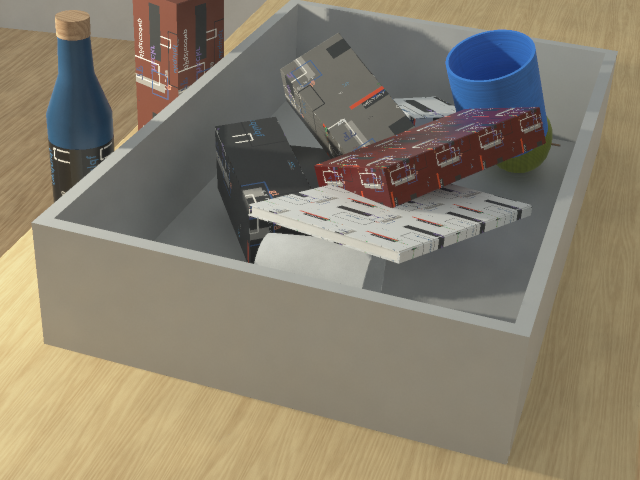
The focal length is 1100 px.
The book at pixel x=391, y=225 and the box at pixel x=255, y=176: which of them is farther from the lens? box
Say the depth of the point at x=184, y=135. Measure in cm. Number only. 110.2
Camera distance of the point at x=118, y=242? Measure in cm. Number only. 85.7
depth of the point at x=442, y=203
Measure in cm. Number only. 96.1
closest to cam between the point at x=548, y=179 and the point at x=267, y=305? point at x=267, y=305
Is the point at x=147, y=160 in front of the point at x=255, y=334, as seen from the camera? no
